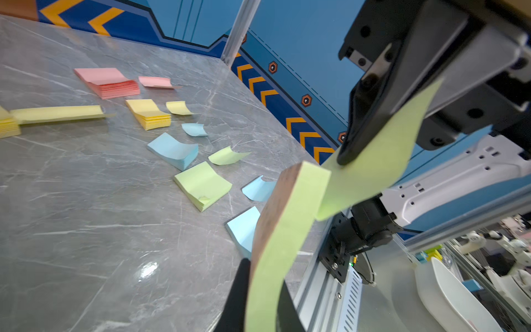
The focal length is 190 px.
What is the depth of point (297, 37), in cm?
69.8
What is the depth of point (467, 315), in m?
0.509
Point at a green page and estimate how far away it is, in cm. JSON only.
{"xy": [203, 186], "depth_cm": 33.9}
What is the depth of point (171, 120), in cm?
41.1
